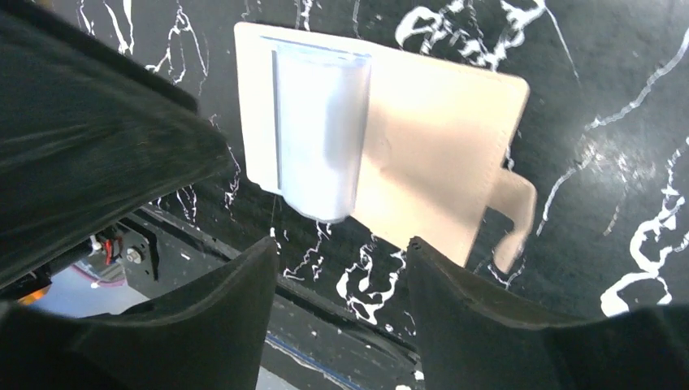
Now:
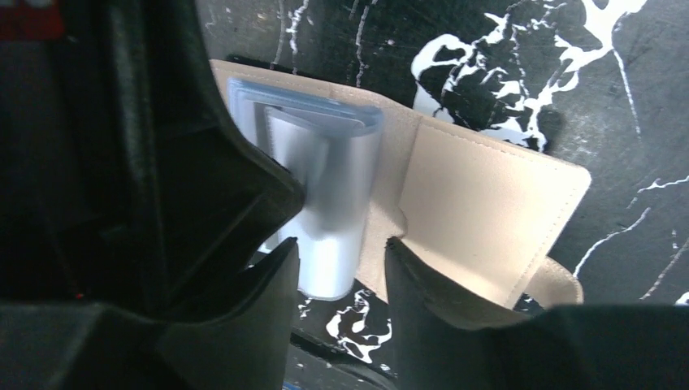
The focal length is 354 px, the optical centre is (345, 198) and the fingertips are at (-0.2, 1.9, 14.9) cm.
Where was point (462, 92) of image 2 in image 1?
[436, 53]
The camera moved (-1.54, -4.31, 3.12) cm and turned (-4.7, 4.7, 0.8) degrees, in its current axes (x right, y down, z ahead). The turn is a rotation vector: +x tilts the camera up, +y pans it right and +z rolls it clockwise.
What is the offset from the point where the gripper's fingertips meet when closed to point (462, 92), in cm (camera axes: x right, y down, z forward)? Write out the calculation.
Same point in image 1: (436, 53)
Lens distortion: small
Corrected for the turn = (436, 53) rotated by (4.7, -4.7, -0.8) degrees = (406, 20)
Parallax in y = 20 - 92 = -72 px
Pixels from centre = 20 - 198 = -178 px
Depth = (focal length × move down - pixels from centre × move ahead) / parallax = (354 × (-4.31) - (-178) × 3.12) / (-72) = (-1525.74 - (-555.36)) / (-72) = -970.38 / (-72) = 13.5 cm
Right of the camera = (x - centre x) × depth / focal length = (462 - 345) × 13.5 / 354 = 4.5 cm
Down from the camera = (y - centre y) × depth / focal length = (92 - 198) × 13.5 / 354 = -4.0 cm
From the fingertips = (right, down, depth) - fingertips = (4.5, -4.0, 13.5) - (-0.2, 1.9, 14.9) = (4.7, -5.9, -1.4) cm
Would closing now pinch that exact spot? no
